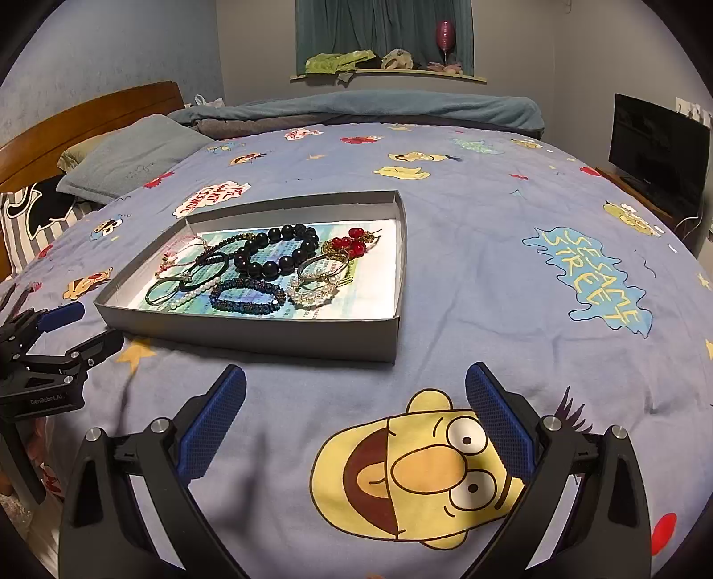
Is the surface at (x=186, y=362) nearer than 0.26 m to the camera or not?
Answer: Yes.
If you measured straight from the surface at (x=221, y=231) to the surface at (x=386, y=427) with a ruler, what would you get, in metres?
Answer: About 0.314 m.
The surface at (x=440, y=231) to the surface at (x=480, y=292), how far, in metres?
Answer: Best guess: 0.096 m.
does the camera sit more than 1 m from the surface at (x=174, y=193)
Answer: No.
